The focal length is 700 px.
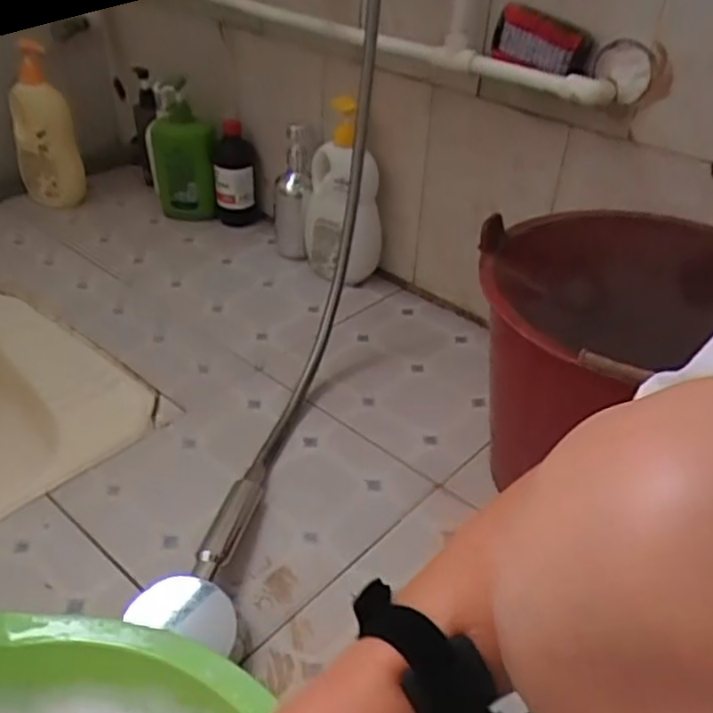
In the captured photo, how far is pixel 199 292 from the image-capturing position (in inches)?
42.23

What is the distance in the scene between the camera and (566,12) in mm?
659

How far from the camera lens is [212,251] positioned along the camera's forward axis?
116.7cm

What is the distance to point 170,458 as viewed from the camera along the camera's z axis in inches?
31.25

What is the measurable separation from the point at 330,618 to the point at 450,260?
1.822 ft

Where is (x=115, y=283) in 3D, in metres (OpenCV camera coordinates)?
(-0.370, -0.112, 1.086)

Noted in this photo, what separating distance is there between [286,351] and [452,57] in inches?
16.34

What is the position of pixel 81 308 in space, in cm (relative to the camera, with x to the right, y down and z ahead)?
(-40.0, -7.0, 102.9)

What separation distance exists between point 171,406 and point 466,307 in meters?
0.45

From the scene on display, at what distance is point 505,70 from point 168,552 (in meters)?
0.60

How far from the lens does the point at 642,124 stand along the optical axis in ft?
2.44

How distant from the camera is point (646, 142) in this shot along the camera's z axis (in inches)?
28.97

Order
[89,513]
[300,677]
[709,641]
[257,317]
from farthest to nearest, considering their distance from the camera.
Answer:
[257,317]
[89,513]
[300,677]
[709,641]

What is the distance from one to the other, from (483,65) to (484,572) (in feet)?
2.03

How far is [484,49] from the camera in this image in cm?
90.1

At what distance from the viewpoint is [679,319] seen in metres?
0.79

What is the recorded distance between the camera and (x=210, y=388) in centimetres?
90.6

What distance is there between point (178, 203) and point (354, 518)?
27.66 inches

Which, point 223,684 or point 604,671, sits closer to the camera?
point 604,671

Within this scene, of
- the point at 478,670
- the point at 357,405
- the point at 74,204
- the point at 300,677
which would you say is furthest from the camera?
the point at 74,204

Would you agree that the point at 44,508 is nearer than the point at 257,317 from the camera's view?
Yes

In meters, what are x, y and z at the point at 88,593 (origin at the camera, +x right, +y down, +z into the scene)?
(-0.252, 0.223, 0.661)

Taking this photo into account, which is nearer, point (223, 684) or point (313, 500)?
point (223, 684)
